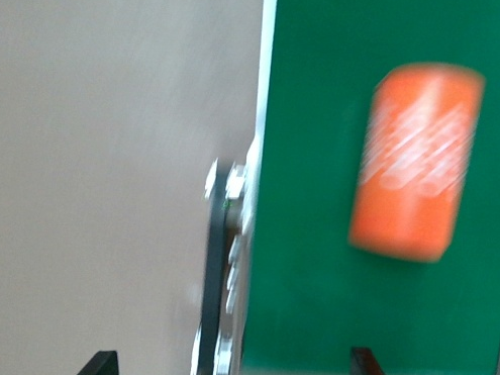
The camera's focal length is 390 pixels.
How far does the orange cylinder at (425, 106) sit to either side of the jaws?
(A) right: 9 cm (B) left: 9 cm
(A) right: 9 cm
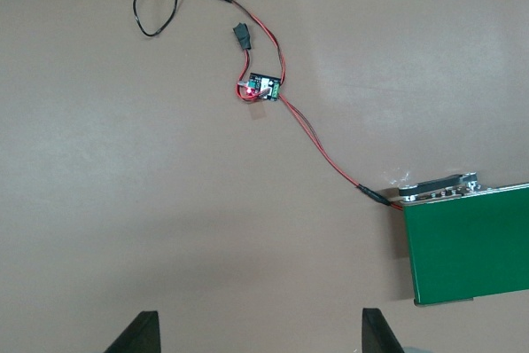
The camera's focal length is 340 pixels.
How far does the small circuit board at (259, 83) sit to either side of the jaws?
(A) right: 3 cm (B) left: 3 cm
(B) left: 3 cm
